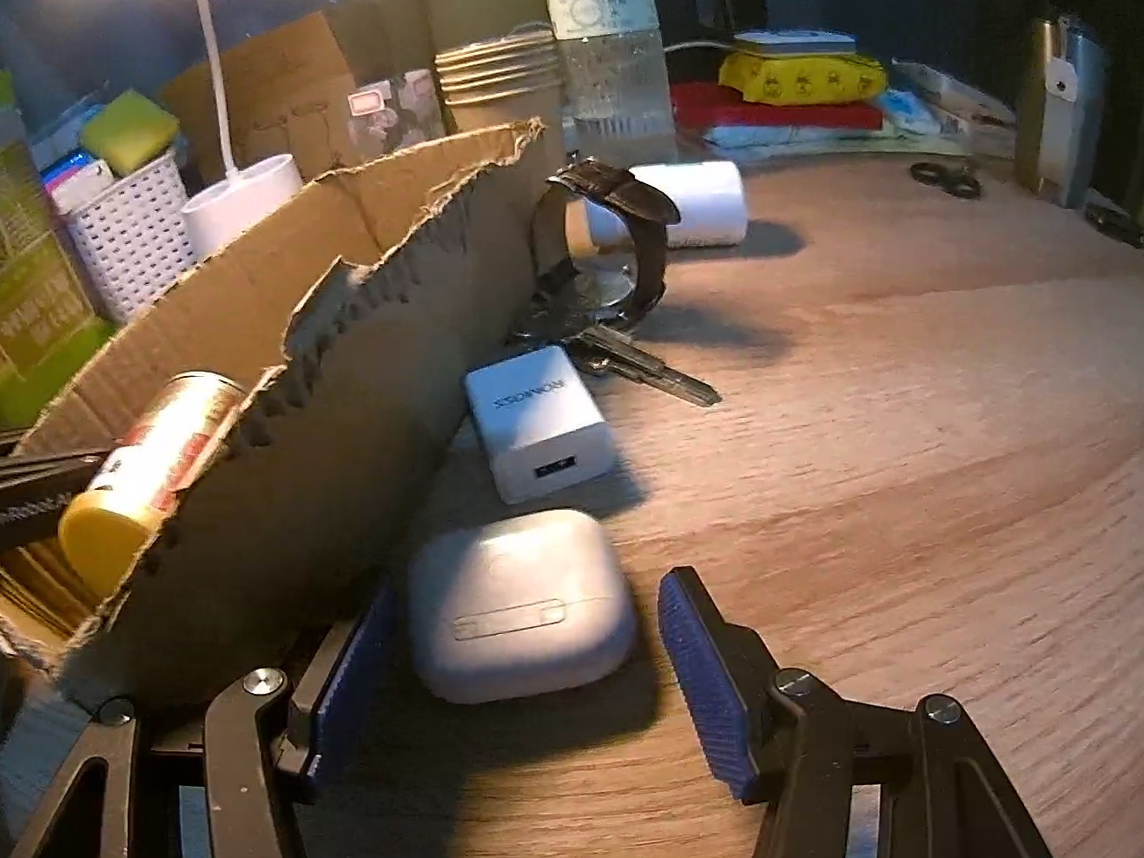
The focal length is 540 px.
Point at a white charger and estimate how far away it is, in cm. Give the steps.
Pixel: (538, 425)
Edge pixels: (481, 443), (595, 403)
Size in pixels = sqrt((595 - 481)^2 + (443 - 403)^2) = 121 px
True size: about 3.4 cm
Distance = focal length * true size / size in pixels = 540 * 3.4 / 121 = 15.2 cm
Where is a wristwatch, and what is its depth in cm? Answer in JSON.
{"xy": [608, 251], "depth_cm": 25.5}
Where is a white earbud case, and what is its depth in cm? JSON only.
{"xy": [521, 607], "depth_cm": 10.7}
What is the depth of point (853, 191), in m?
0.274
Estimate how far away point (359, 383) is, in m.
0.121
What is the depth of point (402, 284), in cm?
13.1
